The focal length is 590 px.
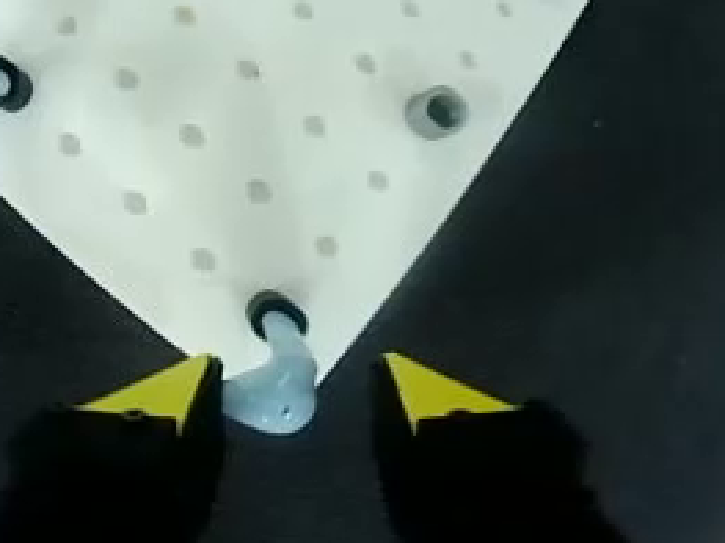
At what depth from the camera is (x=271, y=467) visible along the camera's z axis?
0.146m

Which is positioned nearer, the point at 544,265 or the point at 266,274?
the point at 266,274

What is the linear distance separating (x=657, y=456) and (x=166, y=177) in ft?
0.617

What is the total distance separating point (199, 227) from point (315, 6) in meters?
0.059

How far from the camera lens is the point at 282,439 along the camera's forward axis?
0.477 ft

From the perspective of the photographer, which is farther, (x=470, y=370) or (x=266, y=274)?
(x=470, y=370)

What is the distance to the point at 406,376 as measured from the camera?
11.8 centimetres

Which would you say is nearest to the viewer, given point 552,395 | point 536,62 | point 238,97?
point 238,97

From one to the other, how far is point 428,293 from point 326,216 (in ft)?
0.116

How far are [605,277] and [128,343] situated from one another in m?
0.135

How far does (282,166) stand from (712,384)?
180 millimetres

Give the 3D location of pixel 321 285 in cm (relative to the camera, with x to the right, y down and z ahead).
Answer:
(-1.0, 0.3, 13.7)

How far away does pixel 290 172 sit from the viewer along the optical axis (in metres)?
0.131

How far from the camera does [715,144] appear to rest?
0.180 meters

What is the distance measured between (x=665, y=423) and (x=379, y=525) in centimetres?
10.8

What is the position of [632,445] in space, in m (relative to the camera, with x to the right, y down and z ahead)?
(0.093, 0.064, 0.183)

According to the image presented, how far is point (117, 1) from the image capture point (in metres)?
0.114

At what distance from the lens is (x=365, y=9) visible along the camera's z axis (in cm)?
13.2

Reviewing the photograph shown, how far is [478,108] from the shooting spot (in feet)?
0.472

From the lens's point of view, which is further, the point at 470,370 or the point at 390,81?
the point at 470,370

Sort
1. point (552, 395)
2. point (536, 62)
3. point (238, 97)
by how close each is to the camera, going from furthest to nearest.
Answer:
point (552, 395) → point (536, 62) → point (238, 97)

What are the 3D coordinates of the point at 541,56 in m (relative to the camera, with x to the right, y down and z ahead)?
(0.051, -0.058, 0.148)

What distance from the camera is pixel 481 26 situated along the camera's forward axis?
0.141 meters
